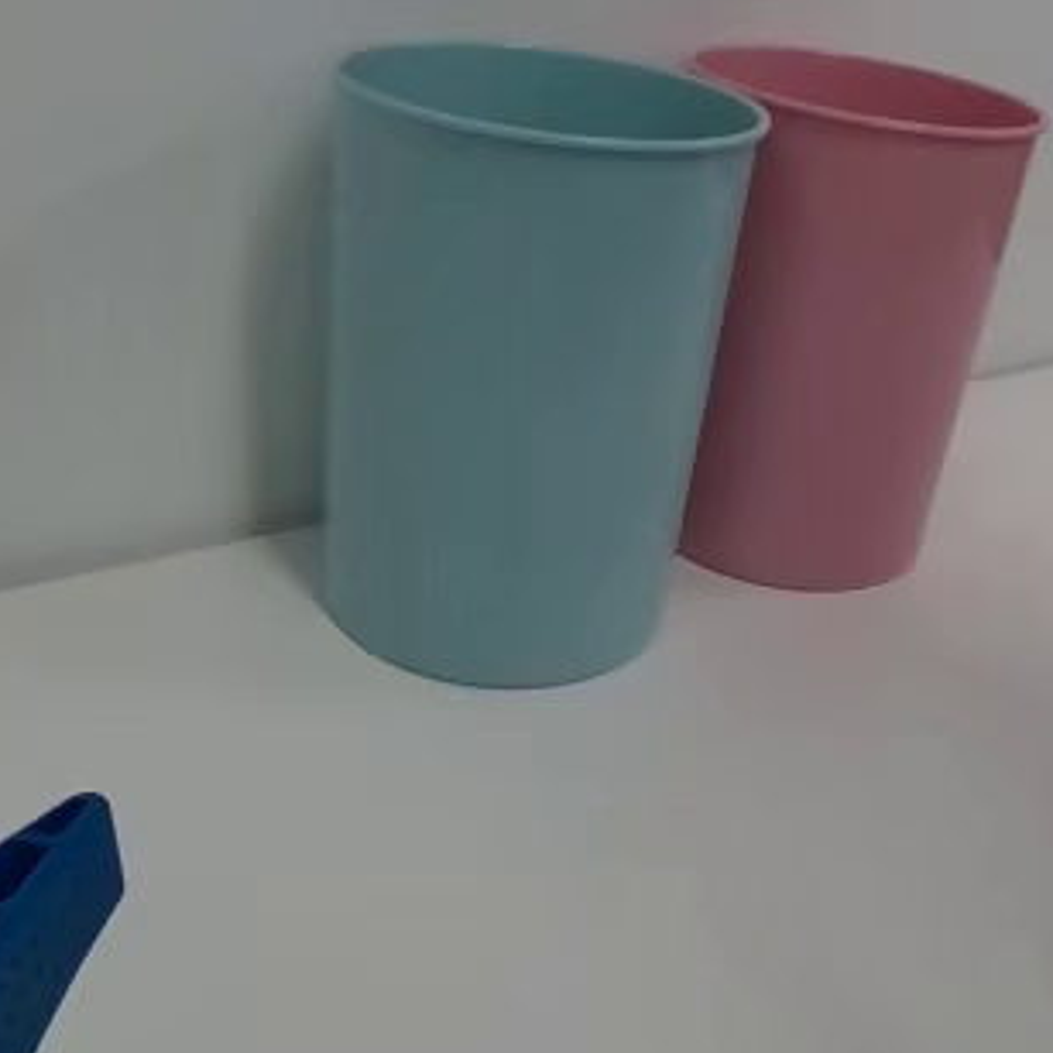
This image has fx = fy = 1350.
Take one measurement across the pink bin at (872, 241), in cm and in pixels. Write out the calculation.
Real span ≈ 26.1 cm
Edge pixels: (858, 586), (870, 61)
Span in the image = sqrt((870 - 858)^2 + (586 - 61)^2) = 525 px
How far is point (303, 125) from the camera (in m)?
0.543
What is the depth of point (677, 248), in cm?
47.5
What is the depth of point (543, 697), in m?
0.533
